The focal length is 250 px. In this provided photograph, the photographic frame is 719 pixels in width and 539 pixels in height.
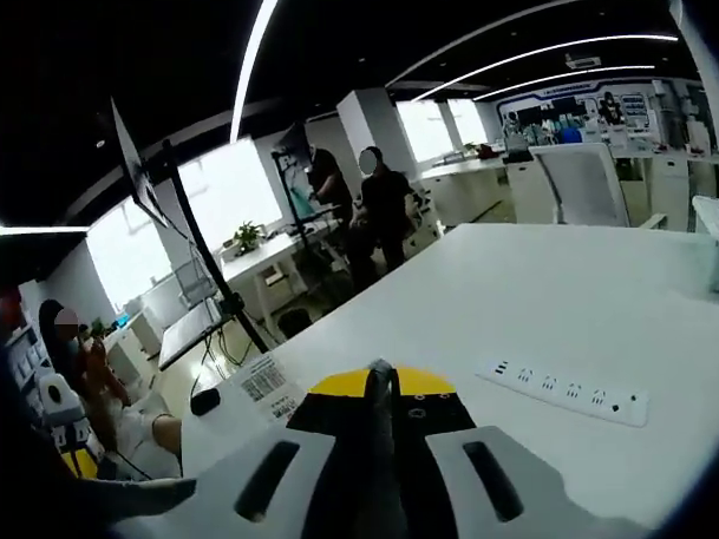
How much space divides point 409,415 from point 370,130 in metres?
4.354

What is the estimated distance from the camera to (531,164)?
1.833m

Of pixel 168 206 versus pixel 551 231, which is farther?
pixel 168 206

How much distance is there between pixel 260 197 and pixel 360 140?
206.1cm

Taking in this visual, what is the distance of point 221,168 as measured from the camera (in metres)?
3.671

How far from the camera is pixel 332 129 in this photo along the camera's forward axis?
441.3 centimetres

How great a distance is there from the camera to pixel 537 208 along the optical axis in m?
1.989

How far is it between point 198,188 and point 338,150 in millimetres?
2758

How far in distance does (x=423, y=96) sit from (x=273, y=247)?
16.384ft

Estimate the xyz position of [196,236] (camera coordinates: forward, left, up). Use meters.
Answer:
(0.701, 0.548, 0.102)

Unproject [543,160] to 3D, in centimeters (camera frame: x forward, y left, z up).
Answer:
(75.8, -76.5, 44.8)

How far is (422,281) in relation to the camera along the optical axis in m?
0.673

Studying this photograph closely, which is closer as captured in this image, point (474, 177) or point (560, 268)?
point (560, 268)

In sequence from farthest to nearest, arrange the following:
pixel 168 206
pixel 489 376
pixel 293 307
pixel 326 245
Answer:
pixel 168 206 > pixel 293 307 > pixel 326 245 > pixel 489 376

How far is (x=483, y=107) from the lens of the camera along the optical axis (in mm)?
5007

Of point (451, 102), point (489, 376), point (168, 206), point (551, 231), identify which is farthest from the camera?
point (451, 102)

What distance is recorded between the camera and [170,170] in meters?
0.616

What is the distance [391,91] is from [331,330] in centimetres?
534.9

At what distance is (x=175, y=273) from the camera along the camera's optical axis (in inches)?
114.28

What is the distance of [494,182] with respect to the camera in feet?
11.021

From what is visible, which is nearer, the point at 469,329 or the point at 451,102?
the point at 469,329

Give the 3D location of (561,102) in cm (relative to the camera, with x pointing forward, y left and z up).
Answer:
(299.5, -419.9, 349.7)

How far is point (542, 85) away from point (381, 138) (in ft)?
14.769
